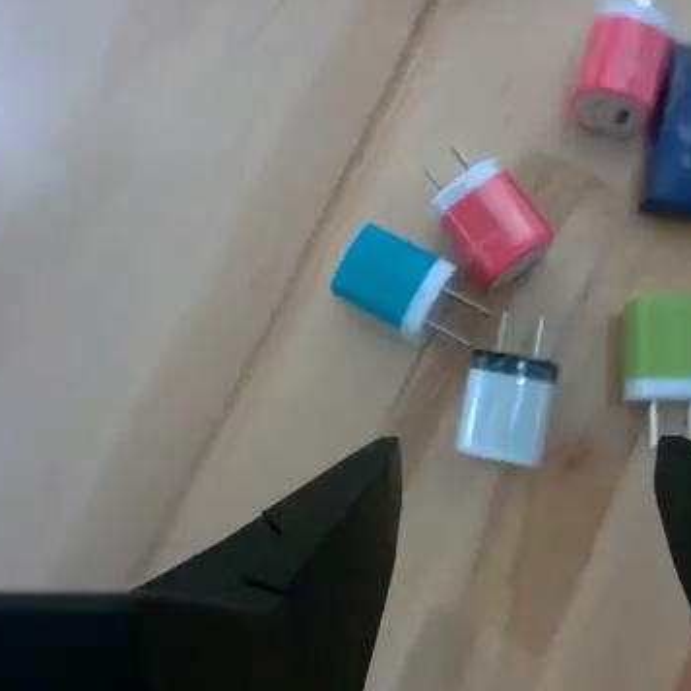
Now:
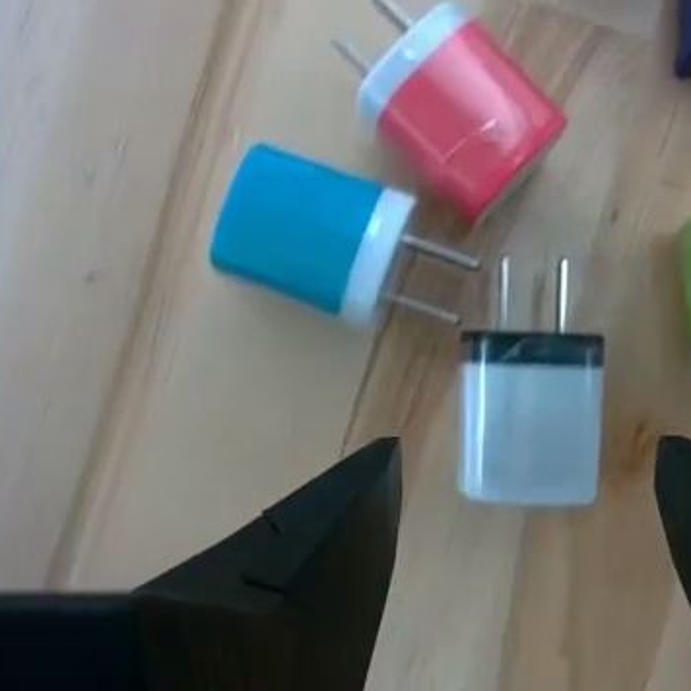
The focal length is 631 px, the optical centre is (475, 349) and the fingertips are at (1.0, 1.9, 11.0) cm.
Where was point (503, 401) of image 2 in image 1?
[490, 394]
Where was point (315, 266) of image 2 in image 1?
[390, 298]
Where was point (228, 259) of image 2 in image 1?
[340, 286]
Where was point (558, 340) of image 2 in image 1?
[529, 362]
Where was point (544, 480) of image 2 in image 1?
[510, 446]
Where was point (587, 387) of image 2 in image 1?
[544, 393]
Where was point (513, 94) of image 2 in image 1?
[524, 215]
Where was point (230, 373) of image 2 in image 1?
[326, 359]
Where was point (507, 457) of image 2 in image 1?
[489, 429]
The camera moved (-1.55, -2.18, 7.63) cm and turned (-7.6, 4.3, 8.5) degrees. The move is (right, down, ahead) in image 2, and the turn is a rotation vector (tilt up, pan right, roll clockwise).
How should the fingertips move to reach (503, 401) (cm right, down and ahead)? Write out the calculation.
Same point in image 1: (490, 394)
Lens distortion: small
With the camera's turn undone = (490, 394) rotated by (7.6, -4.3, -8.5) degrees = (443, 311)
Parallax in y = 311 - 401 = -90 px
Pixels from centre = 311 - 349 = -38 px
Depth = (focal length * move down - pixels from centre * move ahead) / parallax = (631 * (-2.18) - (-38) * 7.63) / (-90) = (-1375.58 - (-289.94)) / (-90) = -1085.64 / (-90) = 12.1 cm
Right of the camera = (x - centre x) * depth / focal length = (503 - 475) * 12.1 / 631 = 0.5 cm
Down from the camera = (y - centre y) * depth / focal length = (401 - 349) * 12.1 / 631 = 1.0 cm
From the fingertips = (right, down, depth) - fingertips = (0.5, 1.0, 12.1) - (1.0, 1.9, 11.0) = (-0.5, -0.9, 1.1) cm
If I closed now, would that point be between the fingertips? maybe
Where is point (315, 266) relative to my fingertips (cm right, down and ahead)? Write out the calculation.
Same point in image 1: (390, 298)
Lens distortion: small
With the camera's turn undone = (390, 298) rotated by (7.6, -4.3, -8.5) degrees = (326, 229)
Parallax in y = 229 - 266 = -37 px
Pixels from centre = 229 - 349 = -120 px
Depth = (focal length * move down - pixels from centre * move ahead) / parallax = (631 * (-2.18) - (-120) * 7.63) / (-37) = (-1375.58 - (-915.6)) / (-37) = -459.98 / (-37) = 12.4 cm
Right of the camera = (x - centre x) * depth / focal length = (315 - 475) * 12.4 / 631 = -3.1 cm
Down from the camera = (y - centre y) * depth / focal length = (266 - 349) * 12.4 / 631 = -1.6 cm
From the fingertips = (right, down, depth) - fingertips = (-3.1, -1.6, 12.4) - (1.0, 1.9, 11.0) = (-4.1, -3.5, 1.4) cm
If I closed now, would that point be between the fingertips? no
